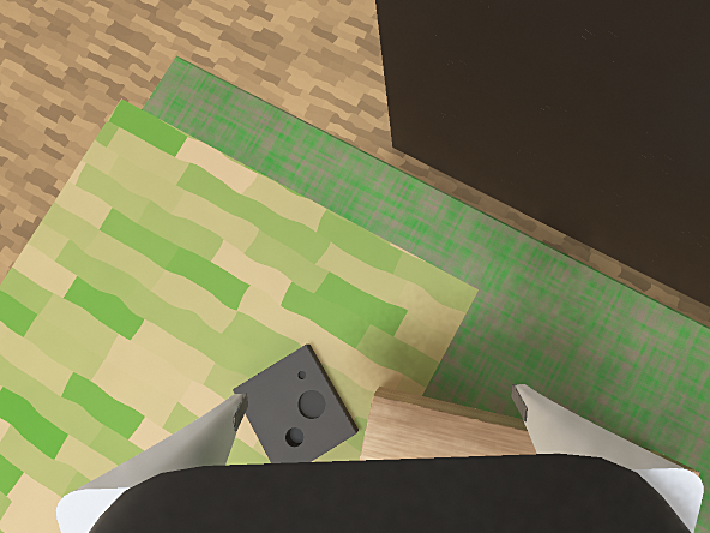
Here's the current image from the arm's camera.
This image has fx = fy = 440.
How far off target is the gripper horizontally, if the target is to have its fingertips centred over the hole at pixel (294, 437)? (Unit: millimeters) 88 millimetres.
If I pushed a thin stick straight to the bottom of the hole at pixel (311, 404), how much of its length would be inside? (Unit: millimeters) 6 millimetres.
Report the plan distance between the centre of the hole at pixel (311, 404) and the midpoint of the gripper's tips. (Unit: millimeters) 67 millimetres.
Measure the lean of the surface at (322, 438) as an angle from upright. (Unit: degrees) 90 deg.
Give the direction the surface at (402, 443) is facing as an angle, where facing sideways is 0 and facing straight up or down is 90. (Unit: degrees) 90 deg.
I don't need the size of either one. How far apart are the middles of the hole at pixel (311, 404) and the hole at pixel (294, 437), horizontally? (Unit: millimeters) 25 millimetres.
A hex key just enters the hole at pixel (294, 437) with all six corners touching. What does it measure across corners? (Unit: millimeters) 13 millimetres.
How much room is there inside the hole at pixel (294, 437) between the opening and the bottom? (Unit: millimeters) 11 millimetres.
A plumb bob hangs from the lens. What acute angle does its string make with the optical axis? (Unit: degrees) 12 deg.
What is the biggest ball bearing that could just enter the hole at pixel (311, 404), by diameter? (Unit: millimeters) 20 millimetres.
